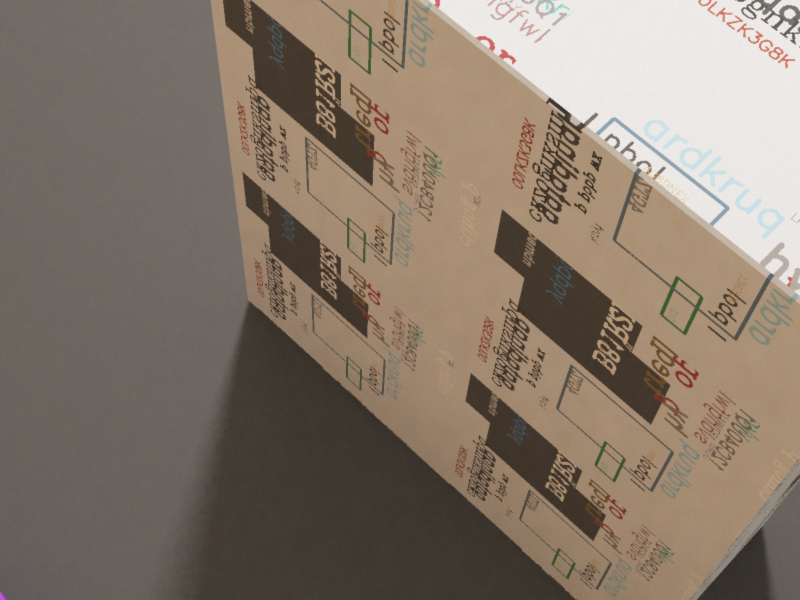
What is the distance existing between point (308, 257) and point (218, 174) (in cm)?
10.1

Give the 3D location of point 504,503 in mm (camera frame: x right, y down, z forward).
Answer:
(30, 58, 433)

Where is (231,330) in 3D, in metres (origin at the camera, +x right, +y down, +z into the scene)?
(-0.053, 0.010, 0.479)

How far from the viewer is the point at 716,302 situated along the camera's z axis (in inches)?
10.66

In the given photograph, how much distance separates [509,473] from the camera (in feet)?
1.35

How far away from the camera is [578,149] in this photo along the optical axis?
0.27 meters

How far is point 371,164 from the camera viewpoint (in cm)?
34.1

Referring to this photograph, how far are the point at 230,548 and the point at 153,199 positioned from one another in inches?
4.80

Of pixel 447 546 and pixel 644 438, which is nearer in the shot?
pixel 644 438

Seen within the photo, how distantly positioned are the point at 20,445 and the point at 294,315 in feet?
0.30

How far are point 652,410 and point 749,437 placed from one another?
2.8 centimetres

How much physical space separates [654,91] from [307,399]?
225mm

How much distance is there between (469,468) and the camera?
43.5 centimetres

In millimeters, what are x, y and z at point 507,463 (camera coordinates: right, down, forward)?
(29, 44, 408)

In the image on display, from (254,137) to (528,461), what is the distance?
4.30 inches

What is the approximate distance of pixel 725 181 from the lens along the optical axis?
0.26m

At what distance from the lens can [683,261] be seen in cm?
26.9

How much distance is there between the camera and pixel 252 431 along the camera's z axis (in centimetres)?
46.4

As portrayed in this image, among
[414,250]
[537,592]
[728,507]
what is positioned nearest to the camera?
[728,507]

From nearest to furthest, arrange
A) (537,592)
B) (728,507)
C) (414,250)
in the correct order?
(728,507)
(414,250)
(537,592)

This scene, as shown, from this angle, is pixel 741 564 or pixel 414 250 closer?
pixel 414 250

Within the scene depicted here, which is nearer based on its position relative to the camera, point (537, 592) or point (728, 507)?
point (728, 507)

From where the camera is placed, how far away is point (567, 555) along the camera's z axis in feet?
1.39
